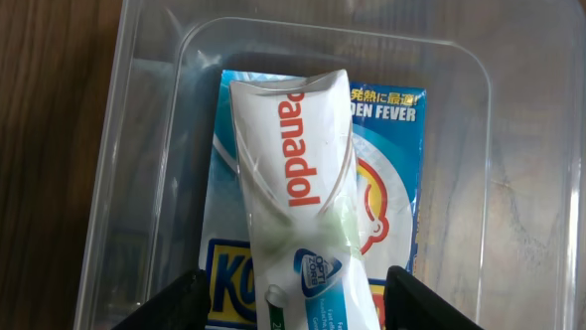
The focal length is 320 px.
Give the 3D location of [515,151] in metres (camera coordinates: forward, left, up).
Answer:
(0.189, -0.130, 0.008)

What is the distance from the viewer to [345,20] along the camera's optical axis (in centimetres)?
19.2

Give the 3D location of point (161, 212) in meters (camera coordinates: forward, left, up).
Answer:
(0.180, 0.075, -0.027)

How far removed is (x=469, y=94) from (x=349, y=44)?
77 mm

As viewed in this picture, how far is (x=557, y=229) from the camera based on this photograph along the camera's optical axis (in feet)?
0.613

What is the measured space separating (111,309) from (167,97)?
12.3 centimetres

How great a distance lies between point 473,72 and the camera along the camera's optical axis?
192 mm

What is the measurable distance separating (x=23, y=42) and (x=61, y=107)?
0.046 meters

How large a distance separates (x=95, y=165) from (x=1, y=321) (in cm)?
10.0

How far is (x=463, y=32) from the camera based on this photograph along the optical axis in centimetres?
19.4

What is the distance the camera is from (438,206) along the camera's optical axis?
0.185m

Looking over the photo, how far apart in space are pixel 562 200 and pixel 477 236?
5.6cm

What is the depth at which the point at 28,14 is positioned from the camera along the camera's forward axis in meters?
0.187

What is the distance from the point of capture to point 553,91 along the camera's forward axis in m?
0.193

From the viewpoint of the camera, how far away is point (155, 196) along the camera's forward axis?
0.181 m

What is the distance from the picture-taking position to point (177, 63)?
18.8cm

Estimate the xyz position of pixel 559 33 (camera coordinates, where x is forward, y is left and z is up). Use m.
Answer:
(0.195, -0.160, 0.079)

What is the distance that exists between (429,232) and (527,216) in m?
0.059
